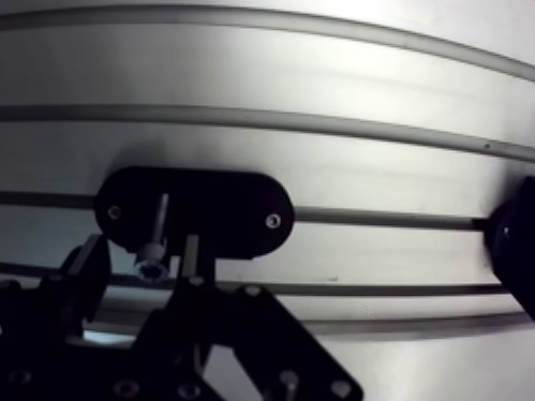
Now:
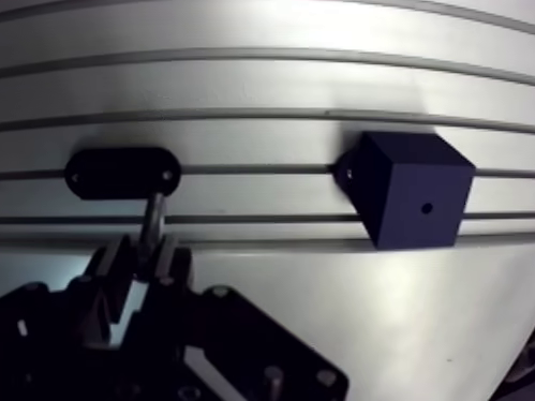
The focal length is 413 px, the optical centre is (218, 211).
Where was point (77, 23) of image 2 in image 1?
out of view
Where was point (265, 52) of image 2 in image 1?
[428, 47]
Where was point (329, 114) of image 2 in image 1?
[489, 148]
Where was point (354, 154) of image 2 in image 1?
[516, 206]
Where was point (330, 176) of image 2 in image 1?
[480, 234]
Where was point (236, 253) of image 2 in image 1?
[342, 339]
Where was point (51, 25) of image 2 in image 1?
out of view
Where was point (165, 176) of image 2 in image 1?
[269, 222]
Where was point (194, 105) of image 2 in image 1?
[327, 111]
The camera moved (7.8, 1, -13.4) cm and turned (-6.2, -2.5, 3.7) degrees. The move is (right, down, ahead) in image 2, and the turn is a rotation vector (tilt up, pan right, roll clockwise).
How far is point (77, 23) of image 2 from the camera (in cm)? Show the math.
Match in image 1: out of view, so can't triangulate
Depth by eye ≈ 28.8 cm
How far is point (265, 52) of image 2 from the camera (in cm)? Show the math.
Match in image 1: (428, 47)
Lens distortion: too large to triangulate
Depth by eye ≈ 30.7 cm
